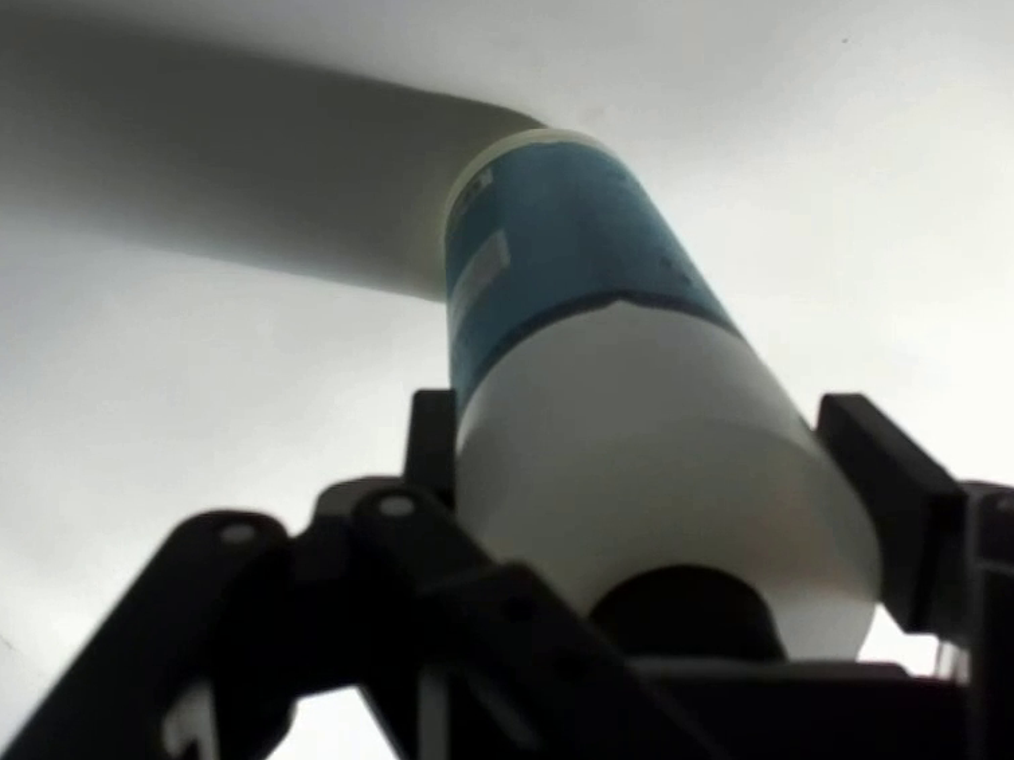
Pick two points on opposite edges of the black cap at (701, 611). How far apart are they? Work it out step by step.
Actual span ≈ 2.2 cm
Edge pixels: (594, 607), (769, 615)
Span in pixels = √((769 − 594)² + (615 − 607)²) = 175 px
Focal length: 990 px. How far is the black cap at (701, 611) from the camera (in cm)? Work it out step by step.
Depth = focal length × actual span ÷ span in pixels = 990 × 2.2 ÷ 175 = 12.4 cm
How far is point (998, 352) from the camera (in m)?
0.32
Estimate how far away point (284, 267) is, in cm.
29.7
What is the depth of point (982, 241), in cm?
30.9
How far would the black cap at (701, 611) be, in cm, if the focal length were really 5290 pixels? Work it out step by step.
Depth = focal length × actual span ÷ span in pixels = 5290 × 2.2 ÷ 175 = 66.5 cm
